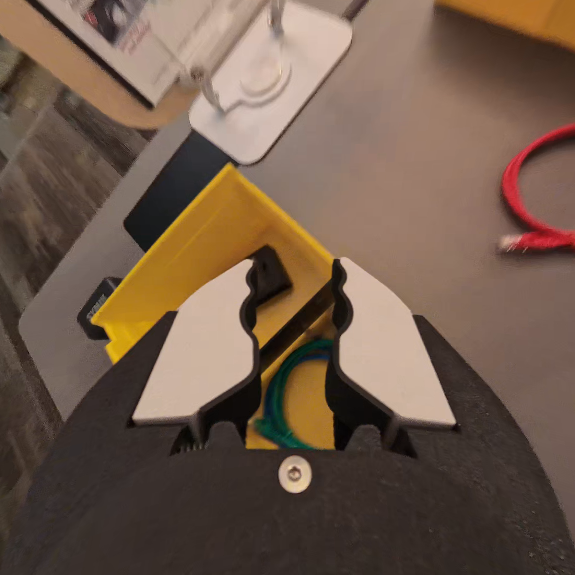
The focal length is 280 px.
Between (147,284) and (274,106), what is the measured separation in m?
0.285

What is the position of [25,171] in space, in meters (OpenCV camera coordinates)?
(-1.817, -0.814, 1.980)

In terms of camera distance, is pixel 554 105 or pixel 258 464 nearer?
pixel 258 464

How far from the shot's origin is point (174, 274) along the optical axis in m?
0.312

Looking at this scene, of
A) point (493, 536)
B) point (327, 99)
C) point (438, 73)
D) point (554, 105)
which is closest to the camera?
point (493, 536)

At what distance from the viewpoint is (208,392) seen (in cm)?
6.9

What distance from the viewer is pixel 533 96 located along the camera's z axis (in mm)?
261

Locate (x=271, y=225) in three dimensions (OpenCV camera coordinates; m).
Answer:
(-0.019, -0.078, 0.346)

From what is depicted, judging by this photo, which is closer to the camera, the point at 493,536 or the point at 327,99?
the point at 493,536

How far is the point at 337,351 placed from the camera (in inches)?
3.10

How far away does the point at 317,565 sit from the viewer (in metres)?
0.041

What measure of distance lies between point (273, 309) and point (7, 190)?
2.702 meters

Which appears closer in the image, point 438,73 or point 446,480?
point 446,480

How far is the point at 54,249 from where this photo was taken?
5.648 ft

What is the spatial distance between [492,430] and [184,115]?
527 mm

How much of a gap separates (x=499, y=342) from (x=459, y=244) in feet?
0.323

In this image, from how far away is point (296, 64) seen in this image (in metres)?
0.368

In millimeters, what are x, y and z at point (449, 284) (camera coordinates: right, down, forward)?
(161, -4, 268)

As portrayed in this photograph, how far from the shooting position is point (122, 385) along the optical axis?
7.1 centimetres

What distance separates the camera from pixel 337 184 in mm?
326

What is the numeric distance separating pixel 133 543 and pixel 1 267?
264.8 cm

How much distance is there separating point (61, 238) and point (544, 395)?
2193 mm

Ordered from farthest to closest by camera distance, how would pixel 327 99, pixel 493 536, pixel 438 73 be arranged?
pixel 327 99
pixel 438 73
pixel 493 536
